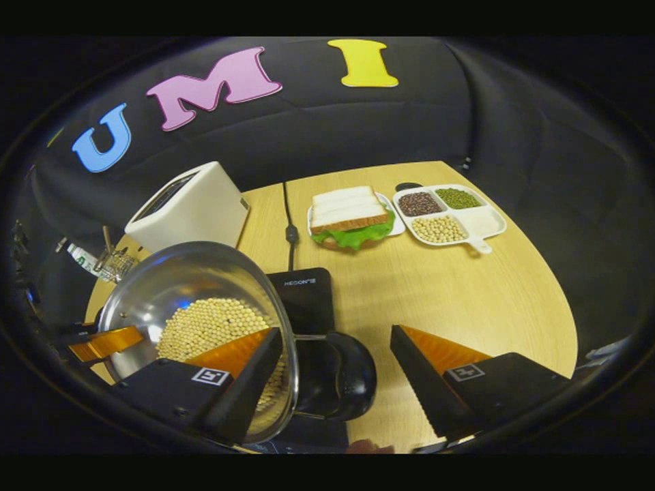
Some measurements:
Judging by depth only, is pixel <248, 402> nearer to the viewer than pixel <254, 241>? Return a boolean.
True

Range to pixel <372, 268> (meters)? Tell me briefly.
Approximately 0.245m.

Can you tell me whether pixel <198, 296> or pixel <462, 314> is closer to the camera? Tell me briefly.
Going with pixel <462, 314>.

Along the viewing direction, how far away is pixel <207, 209> (meters)? Tell me briefly.
I'd estimate 0.272m.

Estimate the distance that separates pixel <454, 309> and pixel <207, 209>. (in meters) Tell me briefly.
Roughly 0.364m in a straight line.

What's the depth of pixel <454, 309> in this frame (meters)? Tell me briefly.
I'd estimate 0.184m.

Estimate, in the real 3D scene, the distance from pixel <462, 314> to pixel <254, 241>. (in meters) Tell me briefly.
0.325m

Quick check: how far is pixel <372, 268> from pixel <198, 296> (meters)? Tell me briefly.
The distance is about 0.220m.

